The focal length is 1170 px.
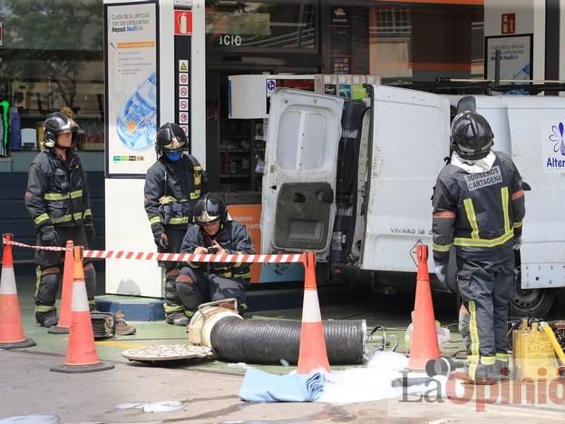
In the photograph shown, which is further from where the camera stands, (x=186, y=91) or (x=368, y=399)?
(x=186, y=91)

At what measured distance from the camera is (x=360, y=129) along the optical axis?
1132 cm

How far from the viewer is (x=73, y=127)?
37.1ft

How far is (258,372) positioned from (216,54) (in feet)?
19.7

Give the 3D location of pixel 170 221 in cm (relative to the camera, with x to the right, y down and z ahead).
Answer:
(-110, 10, 1152)

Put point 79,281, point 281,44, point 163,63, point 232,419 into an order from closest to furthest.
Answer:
point 232,419
point 79,281
point 163,63
point 281,44

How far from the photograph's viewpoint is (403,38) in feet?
49.7

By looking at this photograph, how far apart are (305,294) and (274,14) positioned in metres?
6.13

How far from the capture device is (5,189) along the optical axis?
15.4 meters

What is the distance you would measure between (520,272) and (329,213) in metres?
1.99

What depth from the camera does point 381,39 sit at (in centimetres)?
1498

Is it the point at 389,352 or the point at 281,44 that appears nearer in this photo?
the point at 389,352

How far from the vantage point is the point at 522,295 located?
433 inches

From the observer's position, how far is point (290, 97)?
11.4m

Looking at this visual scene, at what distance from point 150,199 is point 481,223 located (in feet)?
13.5

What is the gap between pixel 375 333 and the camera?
1092 centimetres

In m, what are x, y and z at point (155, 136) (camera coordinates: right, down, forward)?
(-1.29, -0.76, 11.87)

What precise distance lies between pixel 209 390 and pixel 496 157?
2684 millimetres

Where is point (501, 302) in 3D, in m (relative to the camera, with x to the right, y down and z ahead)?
(1.59, 0.66, 8.47)

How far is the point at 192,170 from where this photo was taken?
38.2 feet

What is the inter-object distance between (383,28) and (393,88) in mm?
4419

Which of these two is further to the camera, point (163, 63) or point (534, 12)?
point (534, 12)

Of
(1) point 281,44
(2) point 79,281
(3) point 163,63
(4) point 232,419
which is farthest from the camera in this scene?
(1) point 281,44
